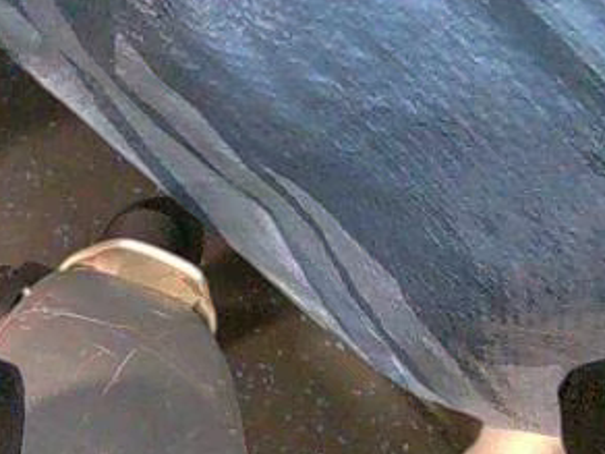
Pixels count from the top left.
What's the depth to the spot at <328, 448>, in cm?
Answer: 61.7
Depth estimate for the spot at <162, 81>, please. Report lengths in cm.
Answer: 22.1
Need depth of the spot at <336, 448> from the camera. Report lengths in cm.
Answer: 61.7
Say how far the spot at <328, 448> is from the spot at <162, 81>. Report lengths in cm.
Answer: 44.7
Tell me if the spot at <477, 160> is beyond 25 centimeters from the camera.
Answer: nope
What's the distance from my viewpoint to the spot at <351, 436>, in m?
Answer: 0.617
